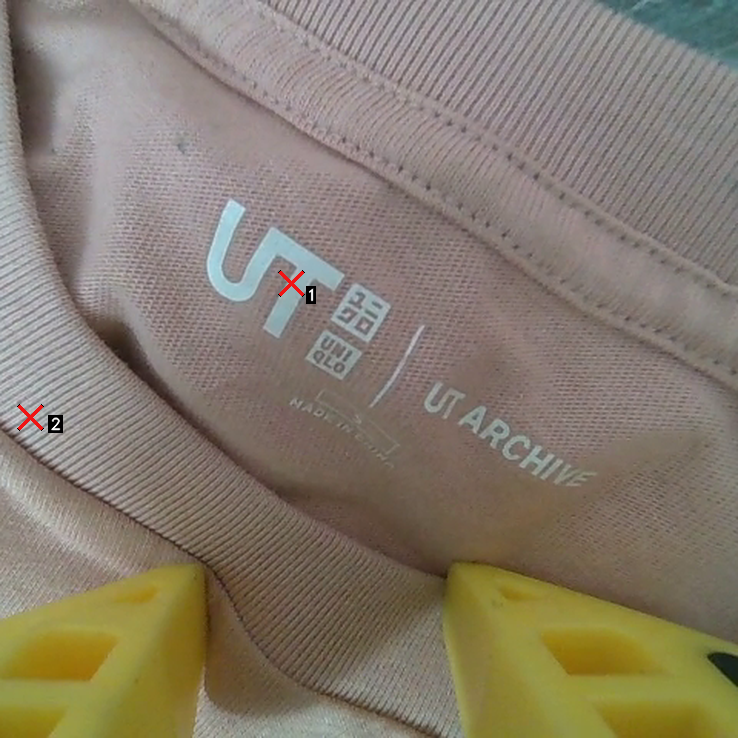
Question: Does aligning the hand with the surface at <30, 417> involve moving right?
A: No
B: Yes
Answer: A

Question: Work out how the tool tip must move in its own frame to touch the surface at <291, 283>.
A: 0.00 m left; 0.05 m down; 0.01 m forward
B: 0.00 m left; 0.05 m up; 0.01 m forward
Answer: B

